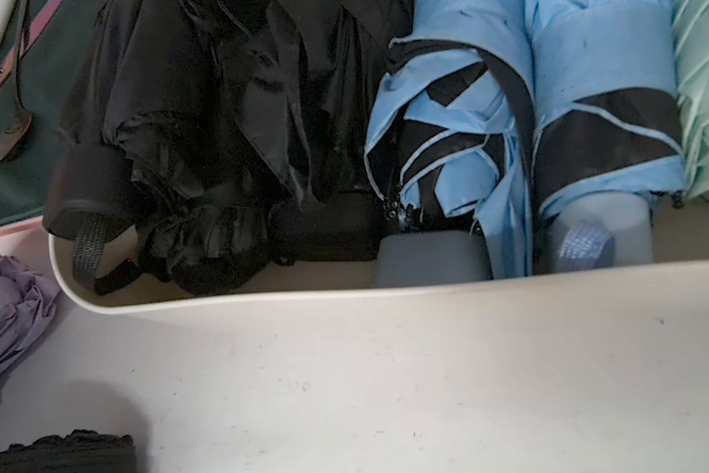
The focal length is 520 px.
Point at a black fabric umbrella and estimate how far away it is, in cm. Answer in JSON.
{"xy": [158, 169], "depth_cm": 19.6}
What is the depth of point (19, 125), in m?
0.37
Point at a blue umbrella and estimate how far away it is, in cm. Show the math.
Location: (452, 111)
Edge pixels: (382, 82), (531, 82)
Size in pixels = 531 - 382 = 149 px
Physical size ~ 5.7 cm
Distance = focal length * physical size / size in pixels = 520 * 5.7 / 149 = 19.9 cm
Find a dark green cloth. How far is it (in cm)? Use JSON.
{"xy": [2, 195], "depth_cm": 36.2}
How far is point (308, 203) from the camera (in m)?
0.20
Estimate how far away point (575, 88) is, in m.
0.18
